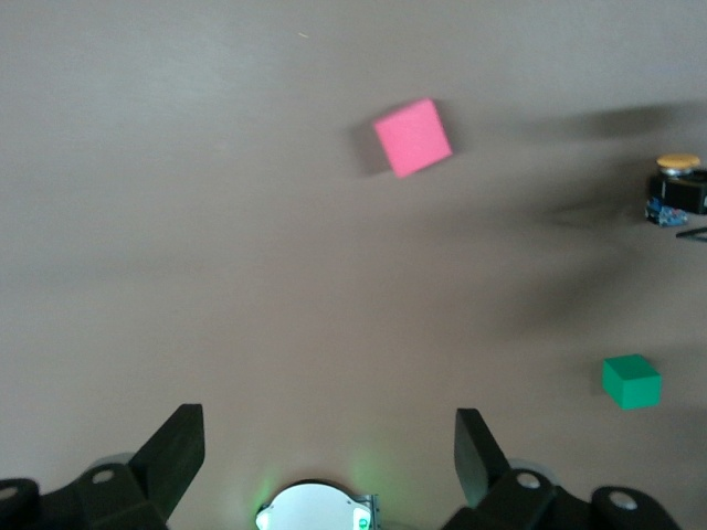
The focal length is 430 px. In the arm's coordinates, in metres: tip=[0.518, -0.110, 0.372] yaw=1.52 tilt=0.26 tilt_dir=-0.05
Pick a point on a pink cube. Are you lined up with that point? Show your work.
Pink cube: at (411, 133)
Where the gripper would land: (347, 214)
Offset right in the image ≈ 0.066 m
Offset up in the image ≈ 0.095 m
Image right, in the arm's axes = (cos(yaw), sin(yaw)) = (cos(1.52), sin(1.52)) = (0.051, 0.999)
Image up, in the arm's axes = (-sin(yaw), cos(yaw)) = (-0.999, 0.051)
Move = offset right · image right + offset up · image up = 0.066 · (0.051, 0.999) + 0.095 · (-0.999, 0.051) = (-0.092, 0.071) m
New position = tip + move = (0.518, -0.110) + (-0.092, 0.071) = (0.426, -0.039) m
Distance to move = √((-0.092)² + 0.071²) = 0.116 m
Lined up (within 0.02 m)? 0.116 ≥ 0.02, so no
